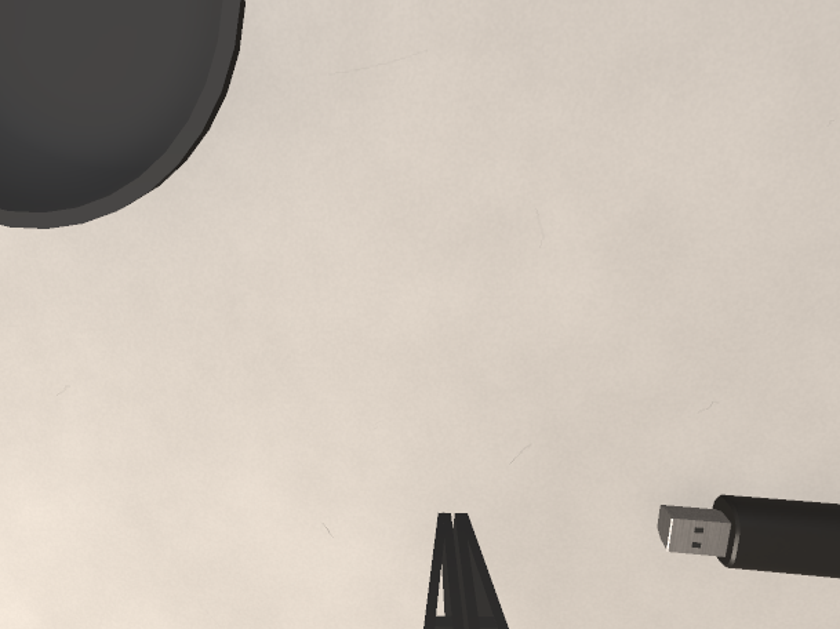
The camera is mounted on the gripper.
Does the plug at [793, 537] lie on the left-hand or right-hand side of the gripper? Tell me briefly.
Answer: Confirmed: right.
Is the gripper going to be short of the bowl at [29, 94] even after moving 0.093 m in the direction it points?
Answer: No
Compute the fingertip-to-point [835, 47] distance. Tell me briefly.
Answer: I'd put it at 0.121 m.
